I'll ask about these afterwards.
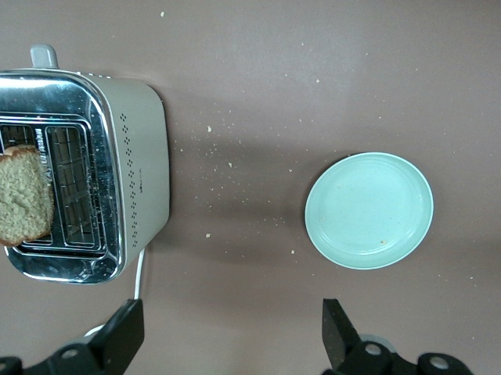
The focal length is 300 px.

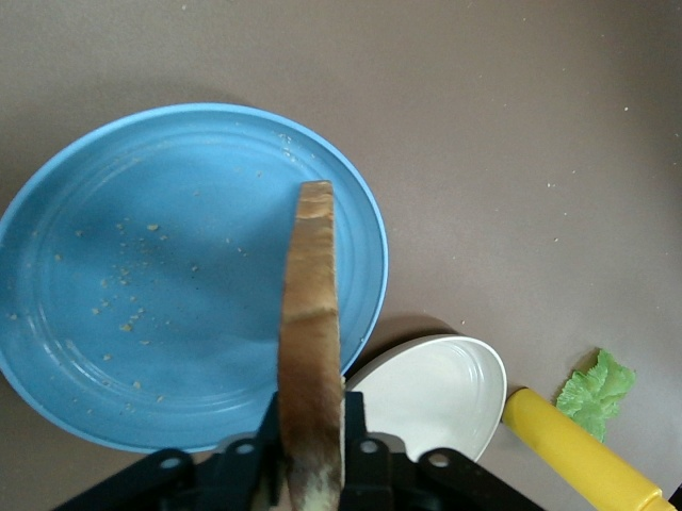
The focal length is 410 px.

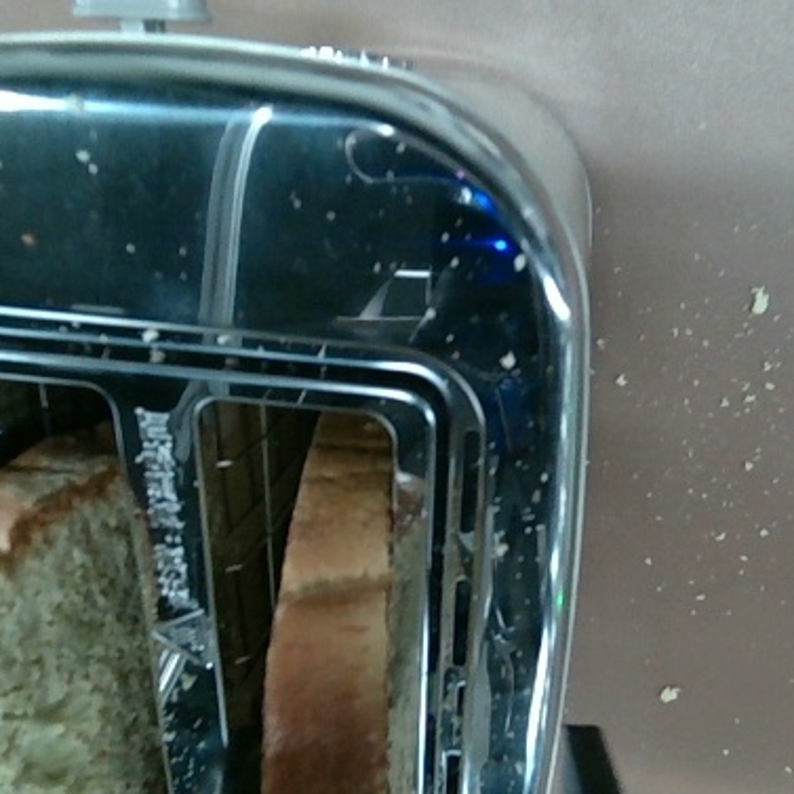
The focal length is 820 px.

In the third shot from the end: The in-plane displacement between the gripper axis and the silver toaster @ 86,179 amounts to 17.1 cm to the left and 6.0 cm up.
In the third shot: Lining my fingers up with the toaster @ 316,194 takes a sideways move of 1.3 cm to the left.
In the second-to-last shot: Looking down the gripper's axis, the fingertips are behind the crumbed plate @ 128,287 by 5.0 cm.
